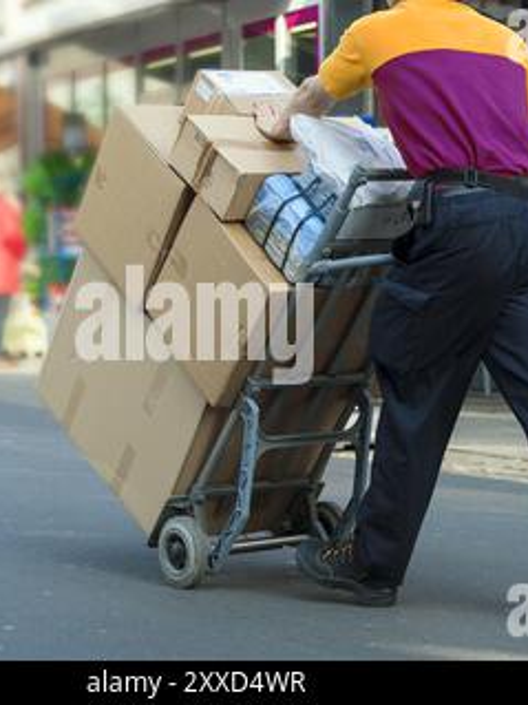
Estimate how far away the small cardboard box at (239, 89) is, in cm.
1098.7
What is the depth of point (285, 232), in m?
10.20
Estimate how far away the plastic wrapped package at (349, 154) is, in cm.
1023.9
